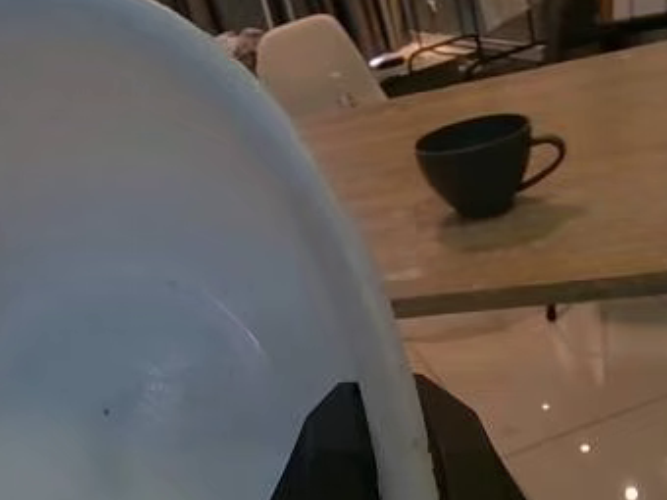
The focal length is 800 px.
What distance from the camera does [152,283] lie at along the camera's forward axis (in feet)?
0.424

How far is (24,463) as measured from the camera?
0.136m

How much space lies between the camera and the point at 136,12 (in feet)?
0.291

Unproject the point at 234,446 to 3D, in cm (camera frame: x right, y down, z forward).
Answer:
(-1.5, 3.0, 12.1)

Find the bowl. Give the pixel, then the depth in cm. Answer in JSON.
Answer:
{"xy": [14, 430], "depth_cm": 13.8}

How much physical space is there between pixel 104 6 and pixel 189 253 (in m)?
0.043

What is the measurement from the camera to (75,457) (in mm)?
134

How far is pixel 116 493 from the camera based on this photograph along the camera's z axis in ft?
0.428

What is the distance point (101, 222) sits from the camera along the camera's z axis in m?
0.128

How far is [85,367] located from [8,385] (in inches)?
0.64

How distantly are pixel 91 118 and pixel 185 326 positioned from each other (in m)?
0.036

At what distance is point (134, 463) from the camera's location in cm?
13.0

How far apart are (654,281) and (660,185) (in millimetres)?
157

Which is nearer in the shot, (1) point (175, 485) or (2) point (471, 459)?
(2) point (471, 459)

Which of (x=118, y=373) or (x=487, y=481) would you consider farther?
(x=118, y=373)

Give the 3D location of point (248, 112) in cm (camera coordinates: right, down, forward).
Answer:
(-0.8, -1.3, 7.9)

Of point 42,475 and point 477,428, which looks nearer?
point 477,428

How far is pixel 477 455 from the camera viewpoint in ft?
0.259
